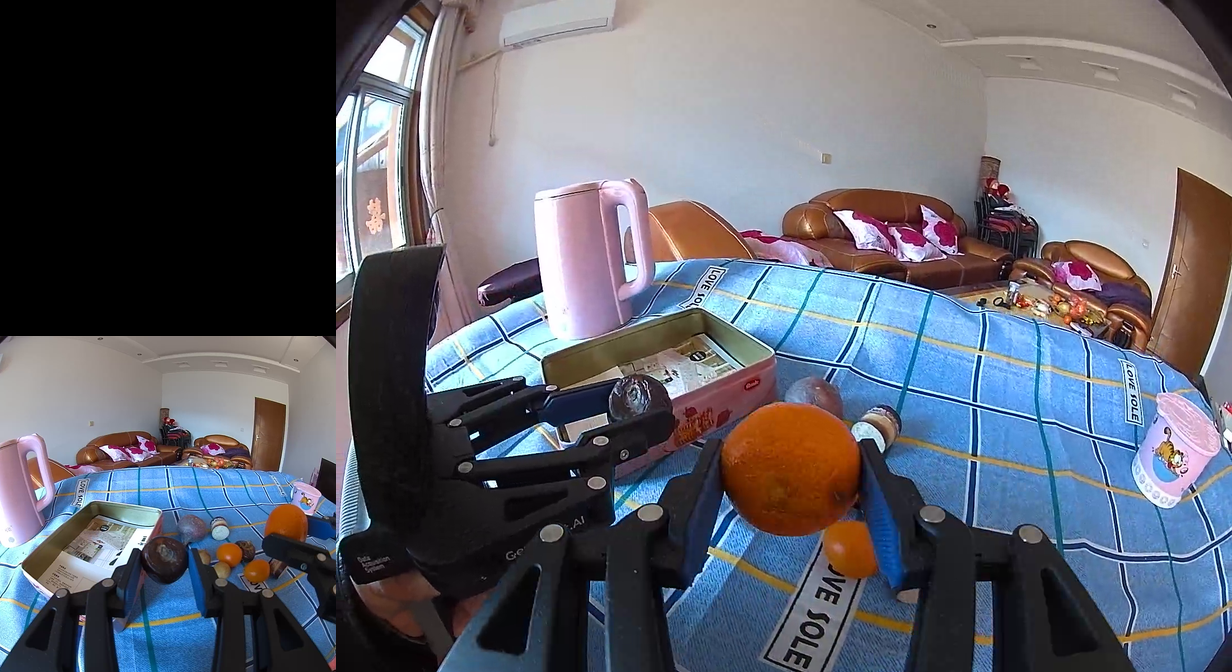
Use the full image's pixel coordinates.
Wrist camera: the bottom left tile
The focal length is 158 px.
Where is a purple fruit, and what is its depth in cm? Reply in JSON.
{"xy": [191, 528], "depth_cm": 24.1}
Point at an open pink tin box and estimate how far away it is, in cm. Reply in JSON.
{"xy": [128, 510], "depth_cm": 28.3}
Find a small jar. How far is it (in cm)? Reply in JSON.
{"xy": [219, 528], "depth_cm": 25.8}
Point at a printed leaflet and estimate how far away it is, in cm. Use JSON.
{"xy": [91, 550], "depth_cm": 23.5}
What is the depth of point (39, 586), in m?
0.120
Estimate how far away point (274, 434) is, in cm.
298.1
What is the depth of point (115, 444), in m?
2.422
